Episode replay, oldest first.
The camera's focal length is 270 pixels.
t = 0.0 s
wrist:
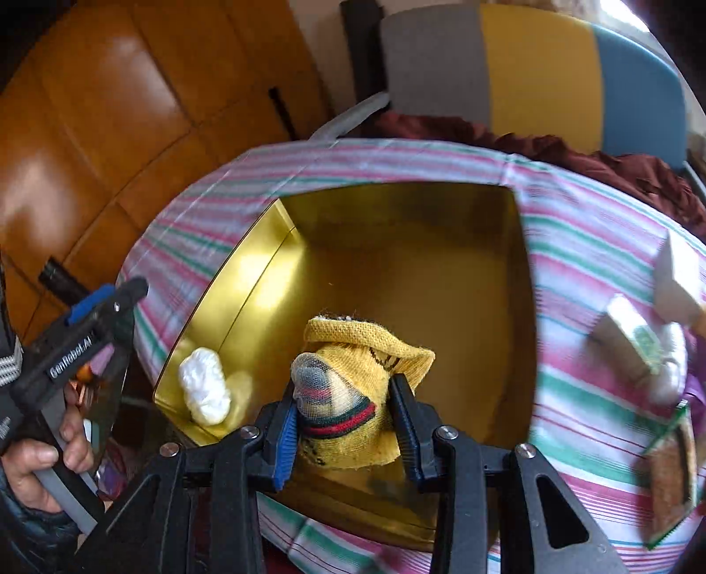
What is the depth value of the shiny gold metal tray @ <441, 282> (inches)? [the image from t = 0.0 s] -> 9.1
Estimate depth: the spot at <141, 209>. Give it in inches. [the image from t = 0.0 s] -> 25.6
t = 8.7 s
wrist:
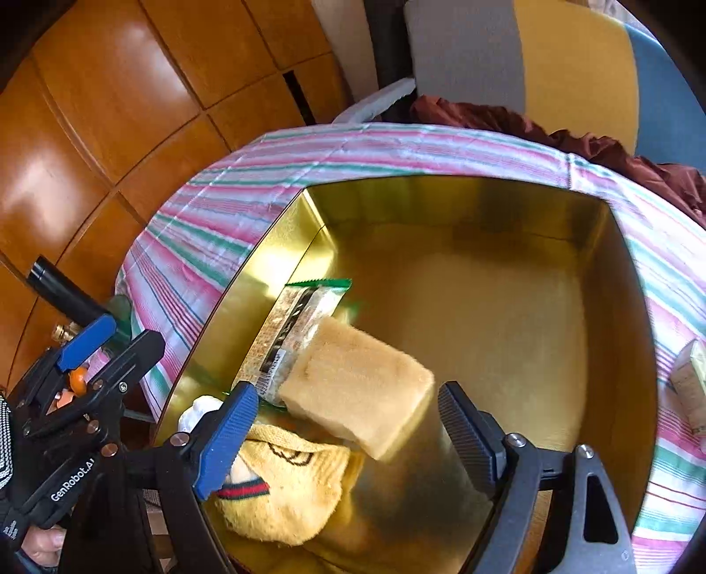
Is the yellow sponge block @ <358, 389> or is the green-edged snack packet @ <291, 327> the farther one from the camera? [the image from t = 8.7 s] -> green-edged snack packet
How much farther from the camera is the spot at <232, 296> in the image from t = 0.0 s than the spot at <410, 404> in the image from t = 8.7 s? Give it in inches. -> 5.7
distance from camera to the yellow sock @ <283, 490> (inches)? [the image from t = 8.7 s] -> 4.3
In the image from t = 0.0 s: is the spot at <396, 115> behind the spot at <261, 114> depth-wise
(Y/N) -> N
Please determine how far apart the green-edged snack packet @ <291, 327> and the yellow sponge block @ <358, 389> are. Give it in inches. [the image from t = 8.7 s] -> 2.8
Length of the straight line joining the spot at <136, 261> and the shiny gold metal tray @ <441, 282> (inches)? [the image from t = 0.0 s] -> 27.6
